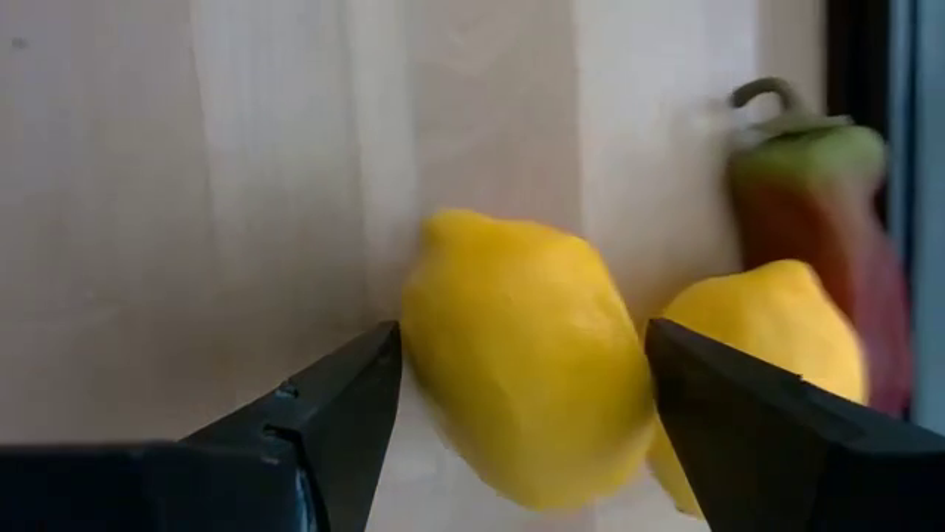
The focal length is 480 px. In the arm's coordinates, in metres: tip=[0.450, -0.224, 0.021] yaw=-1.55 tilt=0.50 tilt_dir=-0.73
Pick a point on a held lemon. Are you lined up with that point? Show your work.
Held lemon: at (524, 371)
Where the gripper would land: (517, 346)
Offset right in the picture ≈ -0.009 m
Offset up in the picture ≈ 0.000 m
Picture right, in the arm's axes = (cos(yaw), sin(yaw)) = (cos(-1.55), sin(-1.55)) = (0.021, -1.000)
Picture up, in the arm's axes = (-sin(yaw), cos(yaw)) = (1.000, 0.021)
Move = offset right · picture right + offset up · picture up = -0.009 · (0.021, -1.000) + 0.000 · (1.000, 0.021) = (0.000, 0.009) m
New position = tip + move = (0.450, -0.224) + (0.000, 0.009) = (0.450, -0.215) m
Length of the move = √(0.000² + 0.009²) = 0.009 m
Lined up (within 0.02 m)? 0.009 < 0.02, so yes
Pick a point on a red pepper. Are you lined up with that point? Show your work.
Red pepper: at (812, 209)
Where the gripper would land: (517, 346)
Offset right in the picture ≈ 0.088 m
Offset up in the picture ≈ 0.034 m
Picture right, in the arm's axes = (cos(yaw), sin(yaw)) = (cos(-1.55), sin(-1.55)) = (0.021, -1.000)
Picture up, in the arm's axes = (-sin(yaw), cos(yaw)) = (1.000, 0.021)
Move = offset right · picture right + offset up · picture up = 0.088 · (0.021, -1.000) + 0.034 · (1.000, 0.021) = (0.036, -0.087) m
New position = tip + move = (0.450, -0.224) + (0.036, -0.087) = (0.486, -0.311) m
Length of the move = √(0.036² + (-0.087)²) = 0.094 m
Lined up (within 0.02 m)? 0.094 ≥ 0.02, so no
